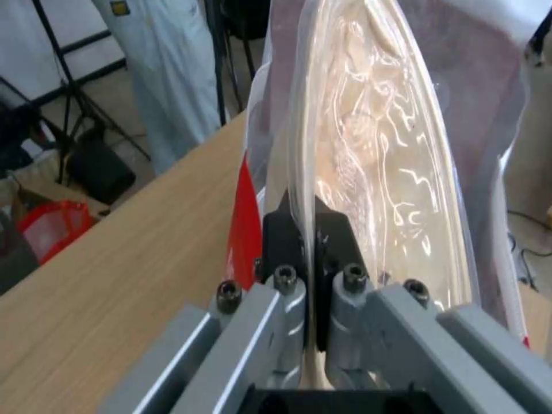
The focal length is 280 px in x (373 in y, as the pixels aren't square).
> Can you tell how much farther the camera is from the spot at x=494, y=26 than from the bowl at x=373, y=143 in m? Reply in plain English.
Approximately 0.08 m.
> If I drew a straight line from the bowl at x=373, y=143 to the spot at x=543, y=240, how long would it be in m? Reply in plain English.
My estimate is 1.79 m.
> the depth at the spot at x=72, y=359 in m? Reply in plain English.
Somewhere near 0.41 m.
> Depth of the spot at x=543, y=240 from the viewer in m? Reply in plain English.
I'd say 1.40 m.
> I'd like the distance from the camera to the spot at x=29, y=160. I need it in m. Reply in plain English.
1.54 m.
